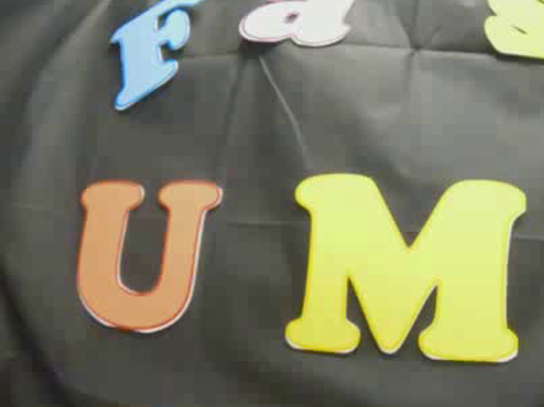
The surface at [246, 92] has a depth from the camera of 64.2 centimetres.
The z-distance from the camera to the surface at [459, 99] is 53.8 centimetres.
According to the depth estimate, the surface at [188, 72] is 68.3 centimetres from the camera.
